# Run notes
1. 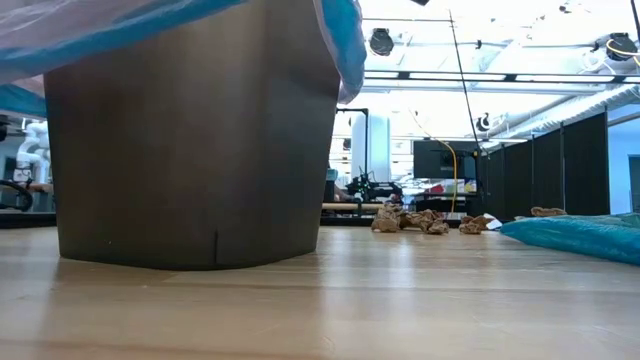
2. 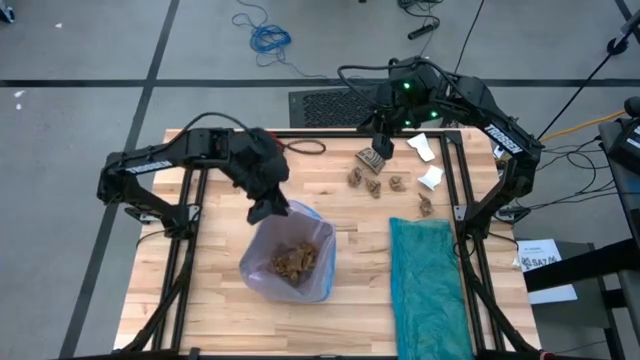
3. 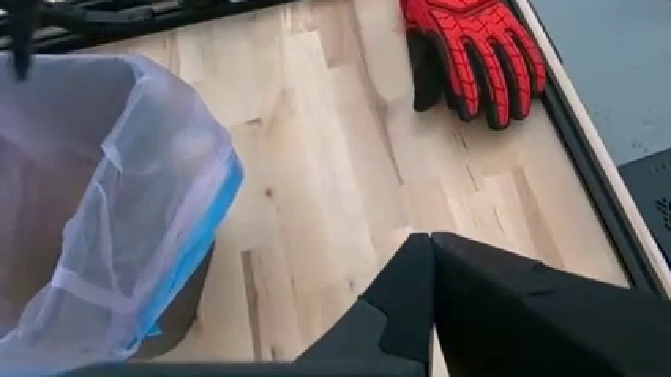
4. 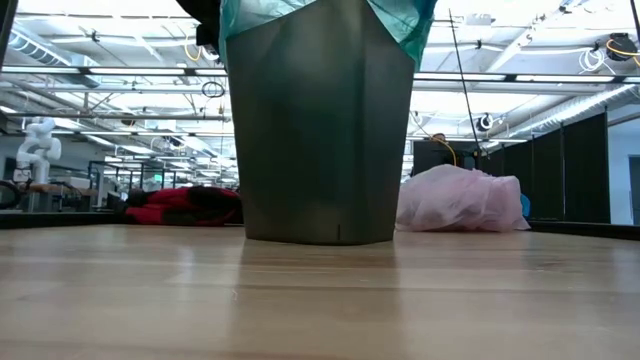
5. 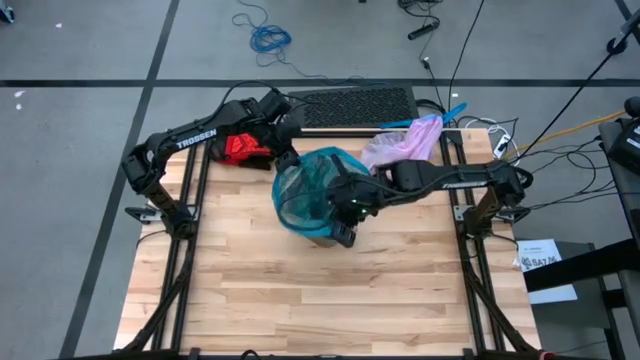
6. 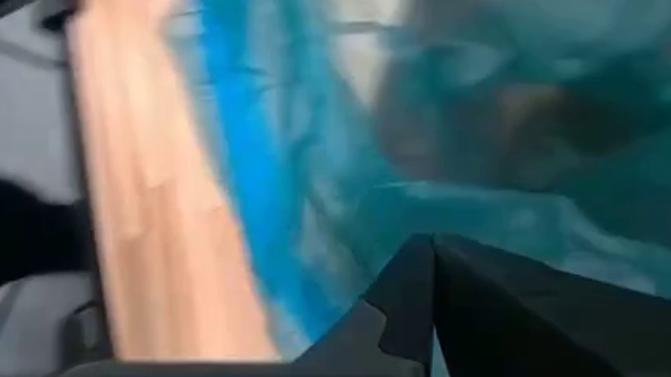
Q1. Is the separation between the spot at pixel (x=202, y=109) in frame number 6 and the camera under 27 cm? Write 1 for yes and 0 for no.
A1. 0

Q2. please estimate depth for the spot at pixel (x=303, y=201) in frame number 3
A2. 55.3 cm

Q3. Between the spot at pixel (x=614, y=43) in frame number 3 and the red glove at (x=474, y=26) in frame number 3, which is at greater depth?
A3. the spot at pixel (x=614, y=43) in frame number 3

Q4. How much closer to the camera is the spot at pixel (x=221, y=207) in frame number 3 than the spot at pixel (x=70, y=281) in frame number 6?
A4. 10.0 cm

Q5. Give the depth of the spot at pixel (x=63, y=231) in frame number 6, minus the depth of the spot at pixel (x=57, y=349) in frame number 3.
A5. 17.9 cm

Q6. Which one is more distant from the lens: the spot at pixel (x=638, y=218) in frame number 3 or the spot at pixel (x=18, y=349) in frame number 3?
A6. the spot at pixel (x=638, y=218) in frame number 3

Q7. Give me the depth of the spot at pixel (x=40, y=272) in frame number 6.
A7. 48.7 cm

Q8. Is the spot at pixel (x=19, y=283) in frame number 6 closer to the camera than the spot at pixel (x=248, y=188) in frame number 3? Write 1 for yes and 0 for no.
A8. 1

